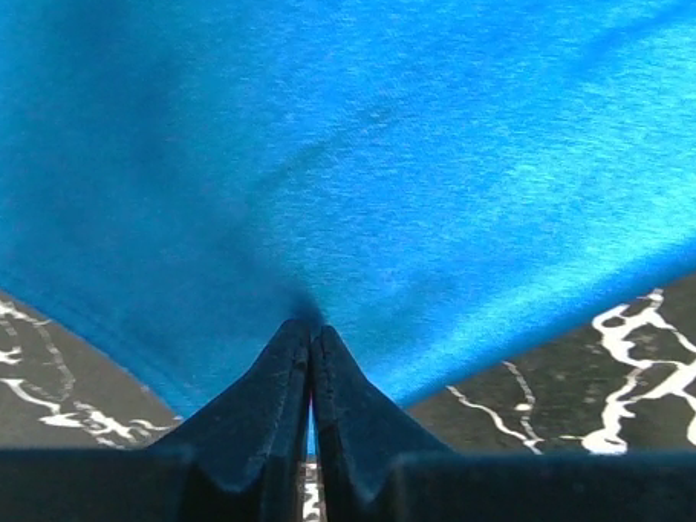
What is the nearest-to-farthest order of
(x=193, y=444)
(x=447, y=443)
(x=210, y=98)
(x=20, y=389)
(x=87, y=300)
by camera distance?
(x=193, y=444) → (x=210, y=98) → (x=87, y=300) → (x=20, y=389) → (x=447, y=443)

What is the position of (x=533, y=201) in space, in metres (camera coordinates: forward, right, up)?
(0.129, 0.036, 0.012)

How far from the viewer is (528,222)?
13.3cm

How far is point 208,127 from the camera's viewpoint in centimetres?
11.5

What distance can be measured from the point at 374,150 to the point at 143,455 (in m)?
0.094

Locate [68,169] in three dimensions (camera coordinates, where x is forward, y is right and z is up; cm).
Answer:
(11.8, -5.1, 1.7)

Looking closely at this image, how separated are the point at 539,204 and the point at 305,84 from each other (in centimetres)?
5.1

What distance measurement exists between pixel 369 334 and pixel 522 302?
0.112 ft

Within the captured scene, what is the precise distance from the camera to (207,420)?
88 millimetres

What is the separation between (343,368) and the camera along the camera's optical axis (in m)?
0.111

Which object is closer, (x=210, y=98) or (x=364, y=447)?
(x=364, y=447)

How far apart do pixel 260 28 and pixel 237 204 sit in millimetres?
35

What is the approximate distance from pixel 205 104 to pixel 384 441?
0.213 ft

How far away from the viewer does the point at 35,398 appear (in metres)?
0.170

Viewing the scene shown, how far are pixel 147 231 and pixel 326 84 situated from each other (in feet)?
0.153

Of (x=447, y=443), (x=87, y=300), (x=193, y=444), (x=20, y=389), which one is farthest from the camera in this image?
(x=447, y=443)

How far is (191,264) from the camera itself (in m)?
0.135

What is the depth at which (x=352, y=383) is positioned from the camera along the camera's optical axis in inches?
4.09

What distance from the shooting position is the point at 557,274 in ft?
0.462

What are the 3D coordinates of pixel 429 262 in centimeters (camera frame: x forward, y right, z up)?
(13.8, 1.7, 0.0)

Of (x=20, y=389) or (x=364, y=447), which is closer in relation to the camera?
(x=364, y=447)

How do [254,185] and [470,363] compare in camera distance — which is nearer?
[254,185]

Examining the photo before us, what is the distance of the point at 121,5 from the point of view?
0.327 feet
